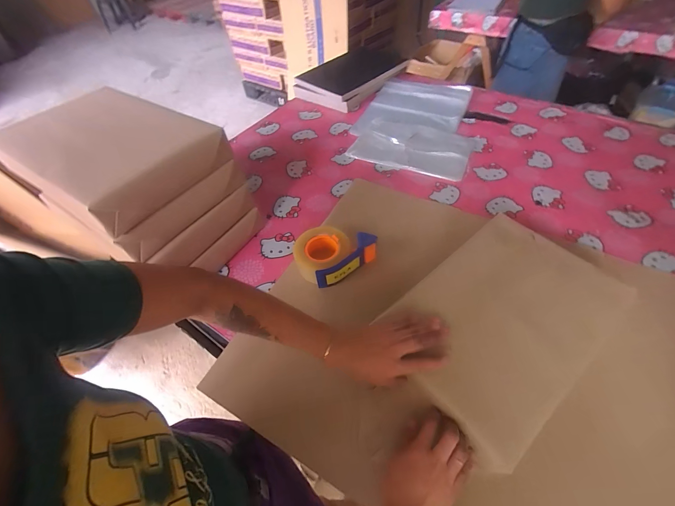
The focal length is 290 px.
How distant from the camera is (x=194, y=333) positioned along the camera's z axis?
1.913ft

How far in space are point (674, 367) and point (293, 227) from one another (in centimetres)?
76.1

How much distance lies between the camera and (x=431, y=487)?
0.376 meters

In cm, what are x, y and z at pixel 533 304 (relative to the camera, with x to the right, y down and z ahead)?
(32.9, 8.6, 49.1)

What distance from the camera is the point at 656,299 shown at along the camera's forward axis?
0.564 m

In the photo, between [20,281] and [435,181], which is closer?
[20,281]

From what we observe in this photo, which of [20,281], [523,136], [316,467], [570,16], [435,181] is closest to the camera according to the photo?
[20,281]

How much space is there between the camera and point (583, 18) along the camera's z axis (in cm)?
143.1

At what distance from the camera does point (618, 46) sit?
5.001 feet

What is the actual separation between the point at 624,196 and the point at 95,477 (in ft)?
3.584

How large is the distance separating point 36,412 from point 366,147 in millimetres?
894

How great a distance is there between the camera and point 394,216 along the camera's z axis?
2.244ft

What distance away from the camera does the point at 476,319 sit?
1.687ft

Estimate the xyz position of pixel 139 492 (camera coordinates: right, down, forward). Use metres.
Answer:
(-0.140, 0.169, 0.205)

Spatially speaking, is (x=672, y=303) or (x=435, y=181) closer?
(x=672, y=303)

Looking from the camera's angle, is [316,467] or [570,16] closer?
[316,467]

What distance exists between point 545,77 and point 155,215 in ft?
6.893

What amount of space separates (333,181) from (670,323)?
76.6cm

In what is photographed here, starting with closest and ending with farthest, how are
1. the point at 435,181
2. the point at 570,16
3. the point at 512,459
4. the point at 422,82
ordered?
the point at 512,459 → the point at 435,181 → the point at 422,82 → the point at 570,16

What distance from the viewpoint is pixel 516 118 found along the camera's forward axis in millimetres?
989

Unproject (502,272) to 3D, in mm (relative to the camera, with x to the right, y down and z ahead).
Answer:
(294, 34, 520)

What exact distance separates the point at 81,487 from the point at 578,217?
3.092ft

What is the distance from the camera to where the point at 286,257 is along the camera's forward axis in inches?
26.61
